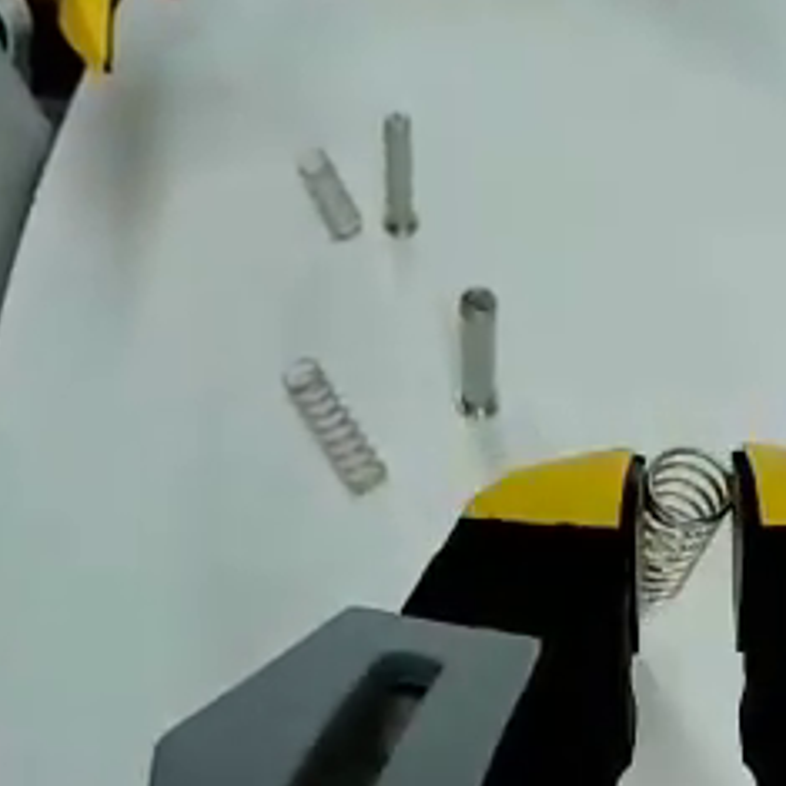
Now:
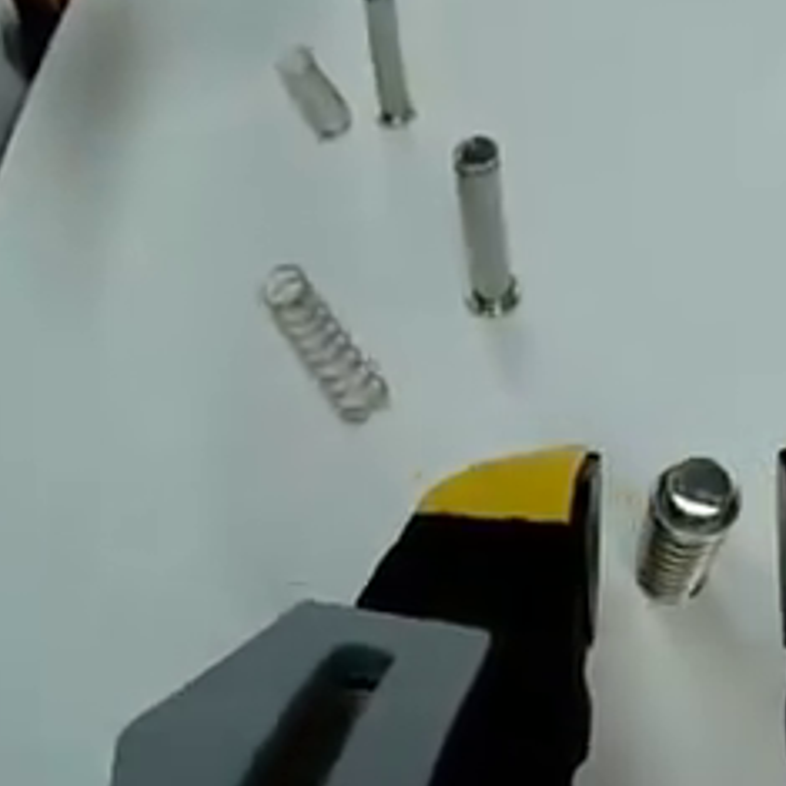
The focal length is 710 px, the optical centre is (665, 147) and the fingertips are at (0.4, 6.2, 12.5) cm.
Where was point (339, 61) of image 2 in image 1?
[351, 163]
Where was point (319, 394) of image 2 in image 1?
[327, 466]
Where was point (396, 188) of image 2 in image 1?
[399, 293]
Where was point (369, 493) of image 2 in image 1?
[366, 555]
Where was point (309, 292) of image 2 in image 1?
[322, 382]
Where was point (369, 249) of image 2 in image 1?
[372, 344]
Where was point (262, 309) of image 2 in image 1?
[281, 390]
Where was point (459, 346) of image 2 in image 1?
[448, 437]
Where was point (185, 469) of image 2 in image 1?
[209, 517]
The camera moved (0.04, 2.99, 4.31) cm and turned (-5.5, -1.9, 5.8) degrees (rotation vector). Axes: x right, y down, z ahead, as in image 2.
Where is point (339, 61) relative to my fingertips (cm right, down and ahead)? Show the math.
Match in image 1: (351, 163)
Lens distortion: too large to triangulate
Depth ≈ 29.7 cm
Right of the camera ≈ -14.8 cm
Down from the camera ≈ -3.9 cm
From the fingertips = (right, down, depth) - fingertips = (-14.8, -3.9, 29.7) - (0.4, 6.2, 12.5) = (-15.2, -10.1, 17.2) cm
Between the fingers? no
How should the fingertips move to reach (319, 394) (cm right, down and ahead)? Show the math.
Match in image 1: (327, 466)
Lens distortion: too large to triangulate
Depth ≈ 17.3 cm
Right of the camera ≈ -9.7 cm
Down from the camera ≈ 6.9 cm
From the fingertips = (right, down, depth) - fingertips = (-9.7, 6.9, 17.3) - (0.4, 6.2, 12.5) = (-10.1, 0.7, 4.8) cm
Between the fingers? no
